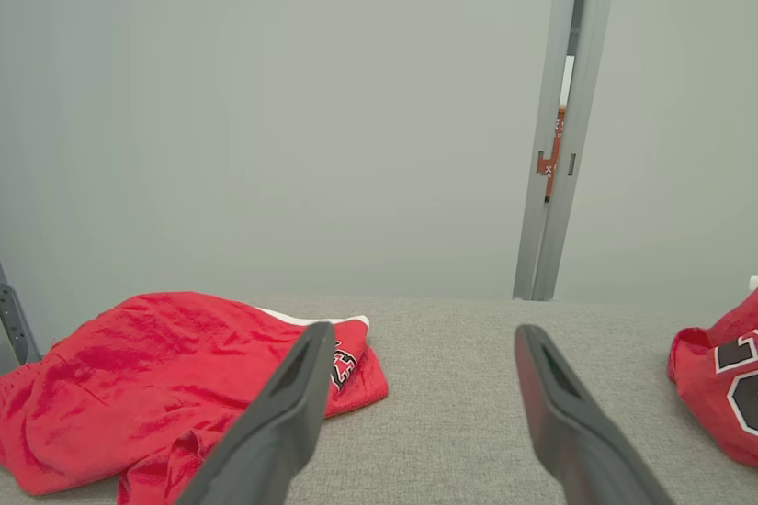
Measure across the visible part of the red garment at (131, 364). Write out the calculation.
Actual size ≈ 19.4 cm
Edges: (33, 494), (187, 292)
Apparent size = √((187 − 33)² + (494 − 292)²) = 254 px
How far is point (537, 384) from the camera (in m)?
0.089
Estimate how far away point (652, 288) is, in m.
0.813
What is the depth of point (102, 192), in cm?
75.0
